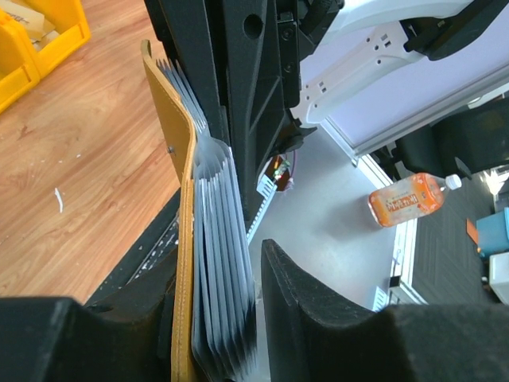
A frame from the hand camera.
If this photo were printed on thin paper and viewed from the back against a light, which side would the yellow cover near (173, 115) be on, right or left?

right

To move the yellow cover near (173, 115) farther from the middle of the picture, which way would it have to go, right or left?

left

